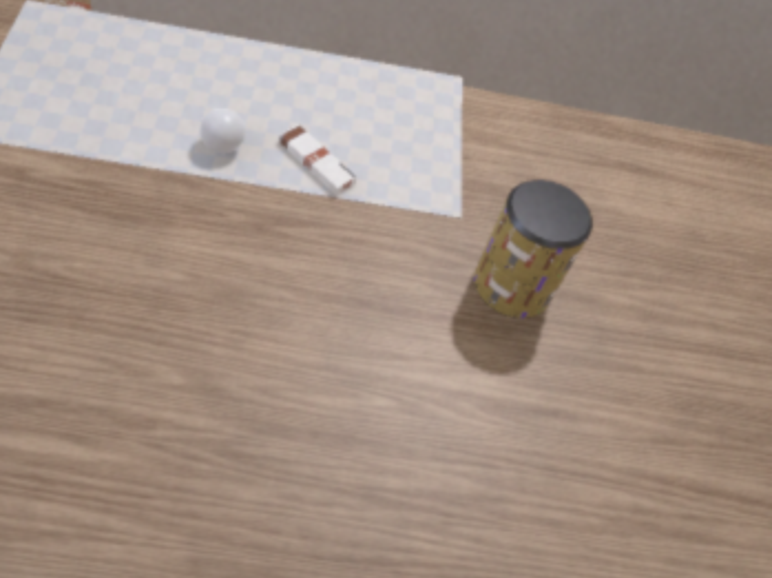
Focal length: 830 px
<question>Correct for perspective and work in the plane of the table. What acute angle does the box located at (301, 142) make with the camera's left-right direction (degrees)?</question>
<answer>46°.</answer>
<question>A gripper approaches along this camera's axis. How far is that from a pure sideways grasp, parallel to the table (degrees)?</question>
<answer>54°.</answer>
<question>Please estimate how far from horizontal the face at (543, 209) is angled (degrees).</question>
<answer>0°.</answer>
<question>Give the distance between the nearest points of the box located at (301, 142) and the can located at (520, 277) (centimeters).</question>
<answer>14 cm.</answer>
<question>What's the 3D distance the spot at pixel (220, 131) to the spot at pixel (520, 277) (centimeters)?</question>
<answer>31 cm.</answer>
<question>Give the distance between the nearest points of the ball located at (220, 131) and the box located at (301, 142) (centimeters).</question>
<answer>4 cm.</answer>
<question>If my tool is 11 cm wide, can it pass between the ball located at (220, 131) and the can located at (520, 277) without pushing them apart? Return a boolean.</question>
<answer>True</answer>
